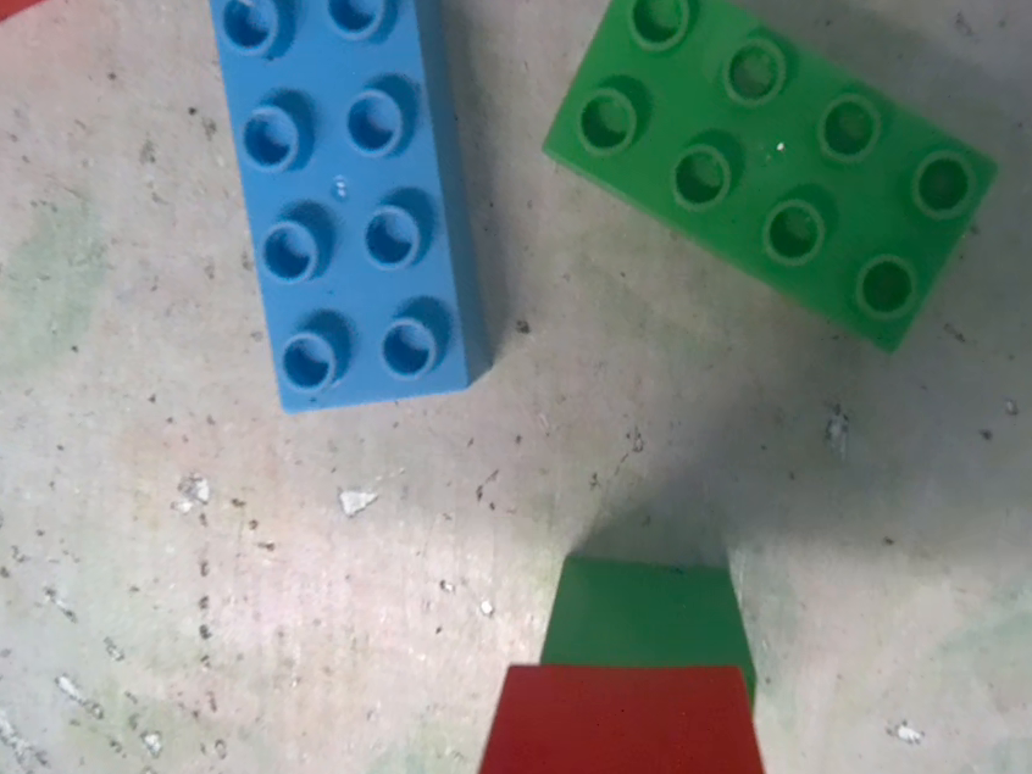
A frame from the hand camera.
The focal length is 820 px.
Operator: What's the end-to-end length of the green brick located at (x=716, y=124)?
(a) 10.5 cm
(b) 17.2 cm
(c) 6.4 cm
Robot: (c)
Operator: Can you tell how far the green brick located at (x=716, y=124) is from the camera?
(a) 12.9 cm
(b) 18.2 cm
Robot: (a)
